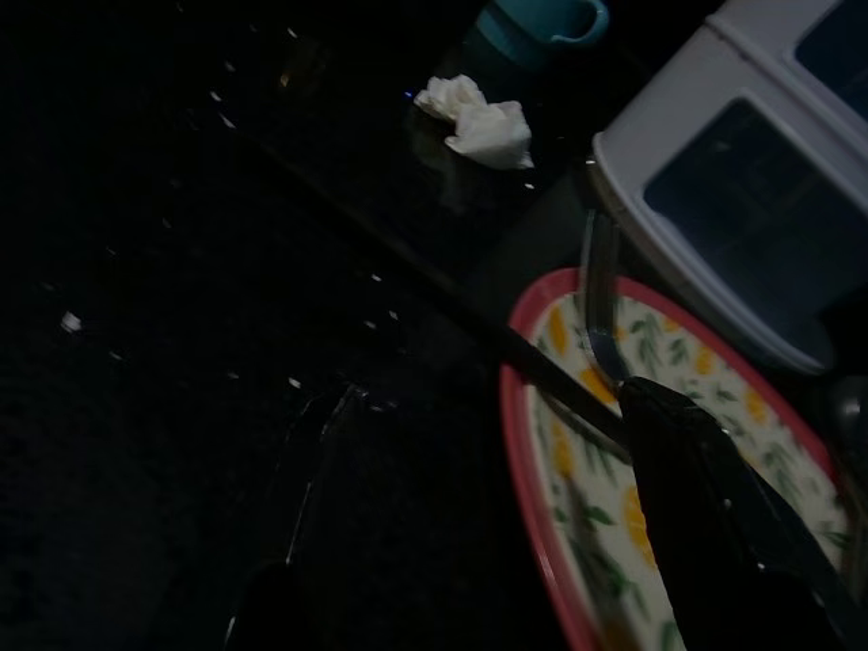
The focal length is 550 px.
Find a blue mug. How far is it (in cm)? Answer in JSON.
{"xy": [529, 30], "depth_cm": 47.0}
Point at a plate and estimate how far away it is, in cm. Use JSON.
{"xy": [594, 556], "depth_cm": 15.2}
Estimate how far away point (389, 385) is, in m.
0.17
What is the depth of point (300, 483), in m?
0.08
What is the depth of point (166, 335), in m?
0.13
